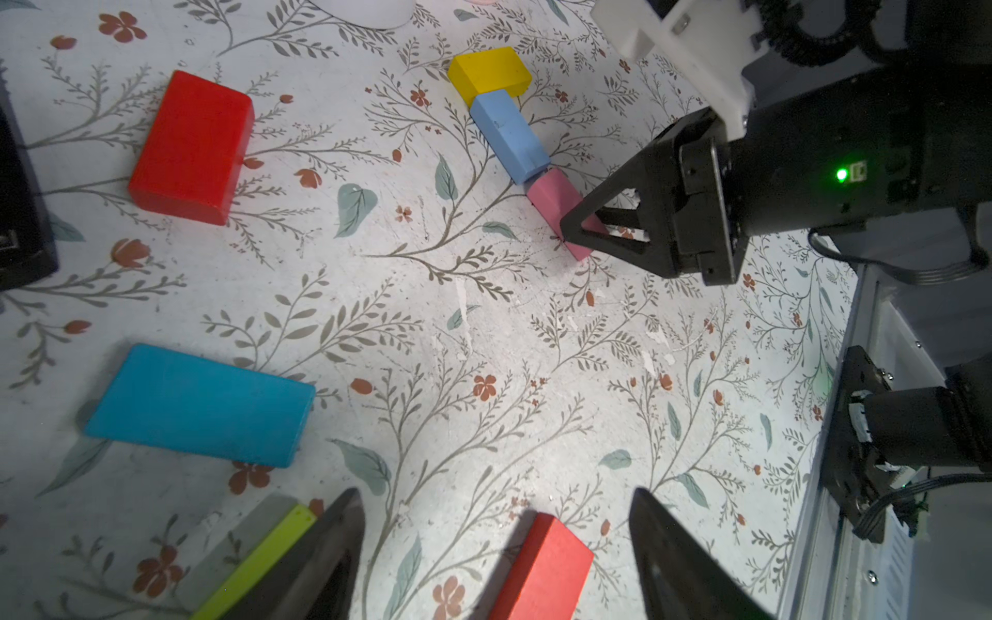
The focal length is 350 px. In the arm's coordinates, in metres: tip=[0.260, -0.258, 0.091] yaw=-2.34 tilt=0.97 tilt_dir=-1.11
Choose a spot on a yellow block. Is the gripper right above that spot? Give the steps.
Yellow block: at (483, 72)
Spot straight below the gripper: (422, 494)
Gap right in the picture ≈ 0.017 m
Gap up in the picture ≈ 0.251 m
Picture right, in the arm's axes = (cos(yaw), sin(yaw)) = (cos(-2.34), sin(-2.34)) = (-0.696, -0.718)
Picture up, in the arm's axes = (-sin(yaw), cos(yaw)) = (0.718, -0.696)
Move = gap right * picture right + gap up * picture up = 0.017 * (-0.696, -0.718) + 0.251 * (0.718, -0.696) = (0.168, -0.187) m
Target = tip + move = (0.260, -0.258) + (0.168, -0.187) = (0.428, -0.445) m
Length of the move = sqrt(0.168^2 + (-0.187)^2) = 0.251 m
Lined up (within 0.02 m)? 0.251 >= 0.02, so no
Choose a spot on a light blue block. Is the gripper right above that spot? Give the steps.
Light blue block: at (501, 121)
Spot straight below the gripper: (422, 494)
Gap right in the picture ≈ 0.031 m
Gap up in the picture ≈ 0.215 m
Picture right, in the arm's axes = (cos(yaw), sin(yaw)) = (cos(-2.34), sin(-2.34)) = (-0.696, -0.718)
Picture up, in the arm's axes = (-sin(yaw), cos(yaw)) = (0.718, -0.696)
Move = gap right * picture right + gap up * picture up = 0.031 * (-0.696, -0.718) + 0.215 * (0.718, -0.696) = (0.133, -0.172) m
Target = tip + move = (0.260, -0.258) + (0.133, -0.172) = (0.393, -0.430) m
Length of the move = sqrt(0.133^2 + (-0.172)^2) = 0.217 m
Lined up (within 0.02 m)? 0.217 >= 0.02, so no
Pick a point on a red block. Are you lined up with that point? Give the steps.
Red block: at (184, 179)
Spot straight below the gripper: (422, 494)
Gap right in the picture ≈ -0.113 m
Gap up in the picture ≈ 0.110 m
Picture right, in the arm's axes = (cos(yaw), sin(yaw)) = (cos(-2.34), sin(-2.34)) = (-0.696, -0.718)
Picture up, in the arm's axes = (-sin(yaw), cos(yaw)) = (0.718, -0.696)
Move = gap right * picture right + gap up * picture up = -0.113 * (-0.696, -0.718) + 0.110 * (0.718, -0.696) = (0.158, 0.005) m
Target = tip + move = (0.260, -0.258) + (0.158, 0.005) = (0.418, -0.253) m
Length of the move = sqrt(0.158^2 + 0.005^2) = 0.158 m
Lined up (within 0.02 m)? 0.158 >= 0.02, so no
